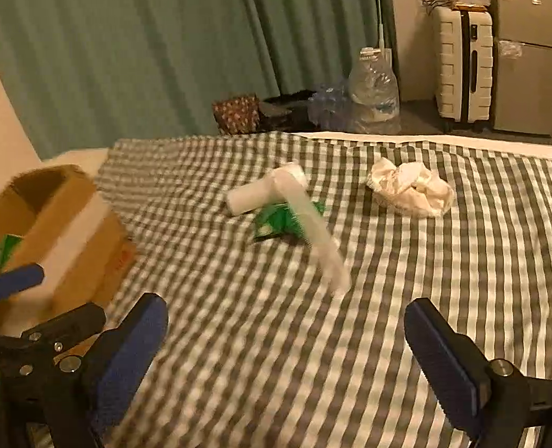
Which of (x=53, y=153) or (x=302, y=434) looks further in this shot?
(x=53, y=153)

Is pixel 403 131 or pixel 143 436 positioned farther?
pixel 403 131

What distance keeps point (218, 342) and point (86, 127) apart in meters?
1.018

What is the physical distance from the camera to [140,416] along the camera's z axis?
0.806 feet

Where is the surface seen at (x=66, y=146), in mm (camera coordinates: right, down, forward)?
(-709, -251, 904)

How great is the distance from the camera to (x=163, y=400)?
0.838 feet

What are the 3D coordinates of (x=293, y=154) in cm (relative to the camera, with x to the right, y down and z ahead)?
(2.3, -9.4, 43.5)

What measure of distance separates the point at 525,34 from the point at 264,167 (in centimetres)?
144.6

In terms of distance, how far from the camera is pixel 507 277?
0.810 feet

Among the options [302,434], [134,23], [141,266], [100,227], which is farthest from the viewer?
[134,23]

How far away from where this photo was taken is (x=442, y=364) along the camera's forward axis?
3.24 inches

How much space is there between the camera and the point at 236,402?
0.796 feet

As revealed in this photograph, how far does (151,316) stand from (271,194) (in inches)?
11.40

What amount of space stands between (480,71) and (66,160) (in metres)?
1.655

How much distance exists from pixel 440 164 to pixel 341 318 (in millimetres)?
225

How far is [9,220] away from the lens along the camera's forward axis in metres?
0.378

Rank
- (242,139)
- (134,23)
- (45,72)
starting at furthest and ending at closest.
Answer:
(134,23) → (45,72) → (242,139)

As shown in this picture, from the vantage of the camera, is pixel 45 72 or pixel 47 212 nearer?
pixel 47 212

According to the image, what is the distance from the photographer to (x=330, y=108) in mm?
1507

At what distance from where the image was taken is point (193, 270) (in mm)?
364

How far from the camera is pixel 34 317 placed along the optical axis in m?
0.240

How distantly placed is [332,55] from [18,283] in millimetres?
2039

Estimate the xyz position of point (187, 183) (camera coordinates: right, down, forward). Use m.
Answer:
(-0.132, -0.060, 0.470)
